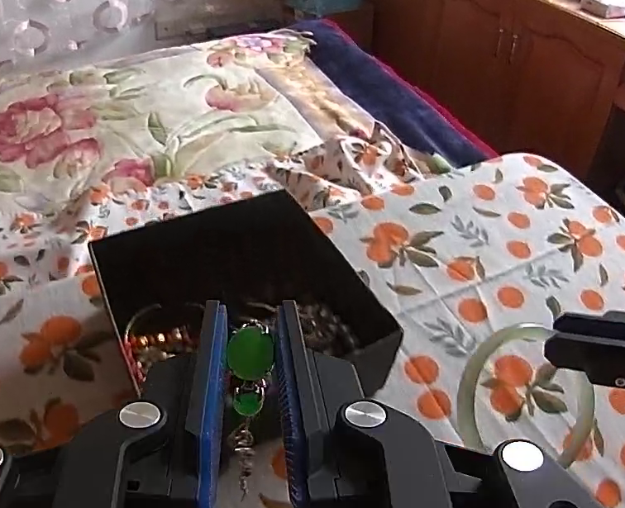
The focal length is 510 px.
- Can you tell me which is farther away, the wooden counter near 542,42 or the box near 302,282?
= wooden counter
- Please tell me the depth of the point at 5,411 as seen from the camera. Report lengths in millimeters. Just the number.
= 239
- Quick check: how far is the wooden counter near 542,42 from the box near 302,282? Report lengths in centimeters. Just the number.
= 133.2
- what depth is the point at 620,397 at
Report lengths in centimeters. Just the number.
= 28.0
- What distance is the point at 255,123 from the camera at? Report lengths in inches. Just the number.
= 39.9
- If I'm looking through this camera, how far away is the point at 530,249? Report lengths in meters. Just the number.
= 0.378
